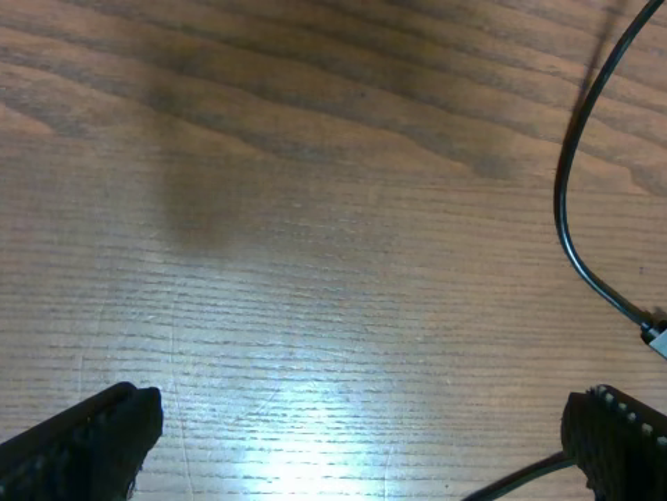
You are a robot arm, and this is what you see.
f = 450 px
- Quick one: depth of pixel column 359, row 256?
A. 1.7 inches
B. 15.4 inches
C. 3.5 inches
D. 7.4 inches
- D.
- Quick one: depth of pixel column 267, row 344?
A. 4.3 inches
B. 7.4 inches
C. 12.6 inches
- B.
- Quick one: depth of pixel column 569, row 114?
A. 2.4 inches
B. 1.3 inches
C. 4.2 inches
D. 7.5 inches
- D.
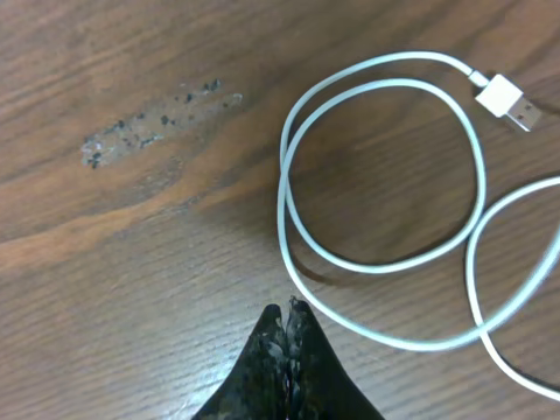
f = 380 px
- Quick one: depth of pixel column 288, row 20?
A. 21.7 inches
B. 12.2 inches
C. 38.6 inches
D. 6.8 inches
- D.
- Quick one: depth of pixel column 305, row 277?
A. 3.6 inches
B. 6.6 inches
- B.
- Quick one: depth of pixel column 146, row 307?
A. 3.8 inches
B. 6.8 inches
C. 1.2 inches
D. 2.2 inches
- B.
